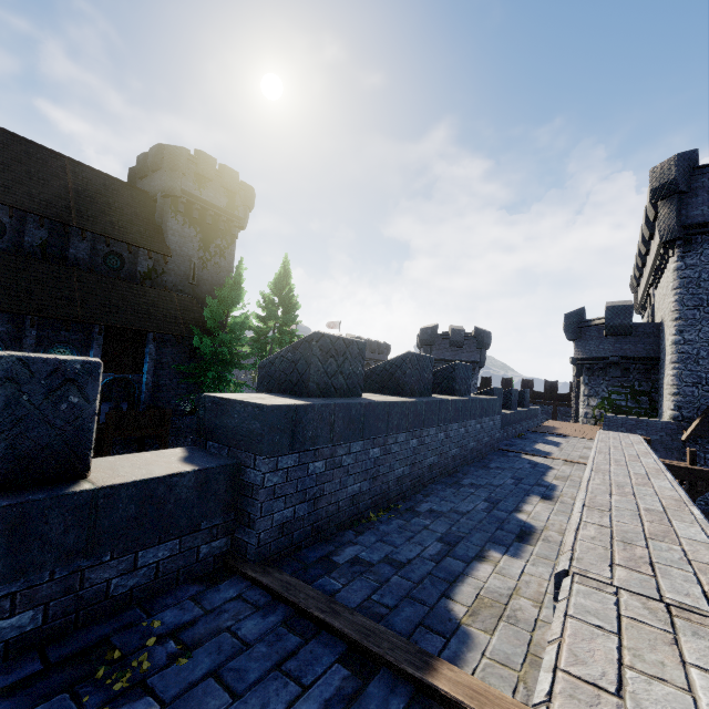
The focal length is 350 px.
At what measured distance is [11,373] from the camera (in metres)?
2.53

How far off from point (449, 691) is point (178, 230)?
103 ft

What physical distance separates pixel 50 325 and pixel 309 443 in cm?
2192

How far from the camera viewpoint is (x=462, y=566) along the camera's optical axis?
4027mm

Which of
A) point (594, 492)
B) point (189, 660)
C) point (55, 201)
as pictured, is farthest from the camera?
point (55, 201)

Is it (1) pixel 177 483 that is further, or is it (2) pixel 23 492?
(1) pixel 177 483

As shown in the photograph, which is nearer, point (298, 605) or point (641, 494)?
point (298, 605)

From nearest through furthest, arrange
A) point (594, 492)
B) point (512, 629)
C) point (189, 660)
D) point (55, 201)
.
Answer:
1. point (189, 660)
2. point (512, 629)
3. point (594, 492)
4. point (55, 201)

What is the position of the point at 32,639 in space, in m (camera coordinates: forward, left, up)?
(2.46, 2.23, -1.98)

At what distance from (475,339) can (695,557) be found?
113 ft

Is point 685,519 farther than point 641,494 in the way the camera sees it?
No

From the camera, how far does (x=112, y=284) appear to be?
73.8 feet

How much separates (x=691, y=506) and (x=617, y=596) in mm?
2527

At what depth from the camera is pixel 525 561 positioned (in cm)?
429

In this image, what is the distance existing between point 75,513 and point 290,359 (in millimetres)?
3198

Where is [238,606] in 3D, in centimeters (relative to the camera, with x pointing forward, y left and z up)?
(308, 101, -219)

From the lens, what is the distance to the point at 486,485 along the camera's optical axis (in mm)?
7383

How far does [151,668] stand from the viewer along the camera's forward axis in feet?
7.81

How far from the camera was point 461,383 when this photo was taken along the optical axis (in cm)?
1034

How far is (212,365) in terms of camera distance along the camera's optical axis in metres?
22.8

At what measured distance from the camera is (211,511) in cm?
353

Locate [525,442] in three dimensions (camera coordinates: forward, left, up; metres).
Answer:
(13.54, -6.54, -3.36)

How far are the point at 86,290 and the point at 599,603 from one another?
86.0 ft
